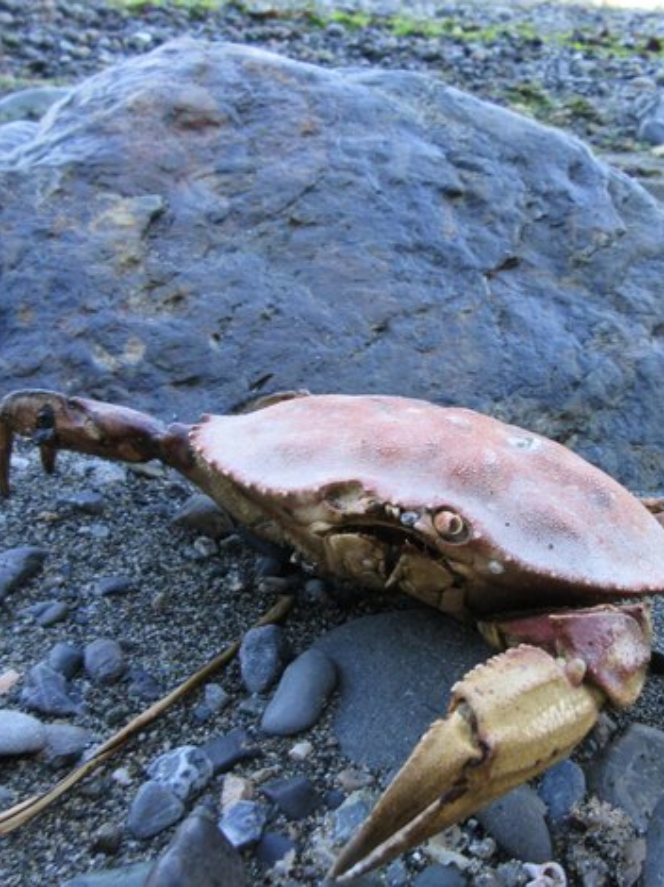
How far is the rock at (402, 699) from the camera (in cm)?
32.0
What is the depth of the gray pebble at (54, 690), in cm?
30.6
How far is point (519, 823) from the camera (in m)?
0.275
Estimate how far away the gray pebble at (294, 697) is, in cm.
31.2
